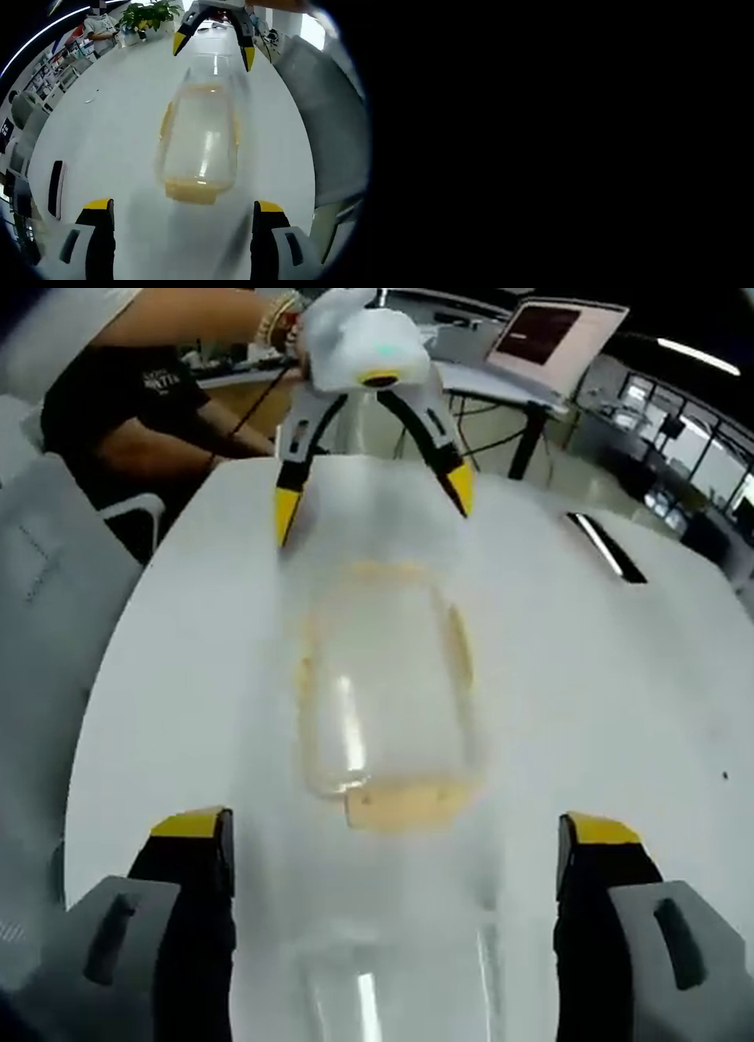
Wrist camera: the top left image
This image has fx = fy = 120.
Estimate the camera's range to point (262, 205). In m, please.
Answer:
around 0.082 meters
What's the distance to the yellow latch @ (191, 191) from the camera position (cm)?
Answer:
around 14.6 centimeters
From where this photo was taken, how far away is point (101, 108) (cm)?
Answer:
around 26.3 centimeters
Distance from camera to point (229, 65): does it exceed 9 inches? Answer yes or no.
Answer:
yes
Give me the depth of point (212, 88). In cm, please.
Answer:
around 23.2 centimeters
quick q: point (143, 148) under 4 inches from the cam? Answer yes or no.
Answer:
no
